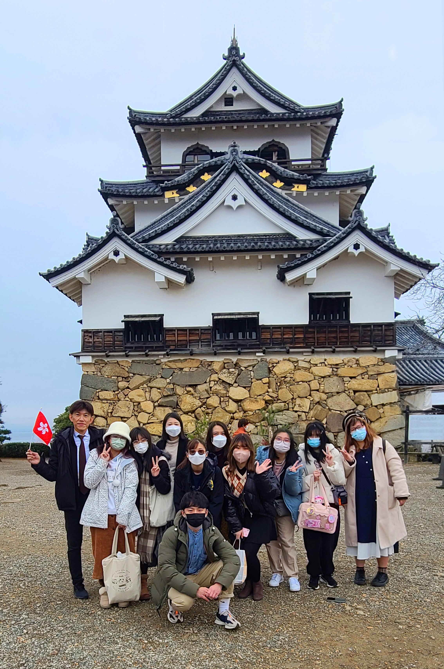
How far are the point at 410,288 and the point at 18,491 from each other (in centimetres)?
1053

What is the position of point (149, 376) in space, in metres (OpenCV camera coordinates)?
(-1.76, 1.02, 12.34)

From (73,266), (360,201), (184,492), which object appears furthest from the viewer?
(360,201)

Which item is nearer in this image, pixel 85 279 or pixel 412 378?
pixel 85 279

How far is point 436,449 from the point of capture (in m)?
14.8

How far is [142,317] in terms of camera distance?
12391 mm

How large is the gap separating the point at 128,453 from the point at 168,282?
26.7ft

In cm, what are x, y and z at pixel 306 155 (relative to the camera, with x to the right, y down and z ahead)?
(261, -552, 1576)

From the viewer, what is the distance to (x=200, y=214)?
12844mm

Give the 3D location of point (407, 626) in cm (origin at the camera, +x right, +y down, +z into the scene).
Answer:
(145, 228, 400)

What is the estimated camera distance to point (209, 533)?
4.04 m

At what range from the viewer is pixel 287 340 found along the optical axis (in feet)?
40.3

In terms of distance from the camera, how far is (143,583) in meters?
4.65

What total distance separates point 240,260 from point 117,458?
28.0 feet

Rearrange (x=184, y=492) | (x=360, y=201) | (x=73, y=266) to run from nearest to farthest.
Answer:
(x=184, y=492), (x=73, y=266), (x=360, y=201)

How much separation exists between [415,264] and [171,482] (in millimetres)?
9252

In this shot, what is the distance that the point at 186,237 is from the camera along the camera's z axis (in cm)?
1298

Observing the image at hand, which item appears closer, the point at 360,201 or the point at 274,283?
the point at 274,283

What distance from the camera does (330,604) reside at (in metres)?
4.42

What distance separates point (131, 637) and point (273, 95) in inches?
619

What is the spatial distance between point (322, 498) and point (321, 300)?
26.5 feet

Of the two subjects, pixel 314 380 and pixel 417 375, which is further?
pixel 417 375

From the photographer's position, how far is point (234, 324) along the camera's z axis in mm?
12477
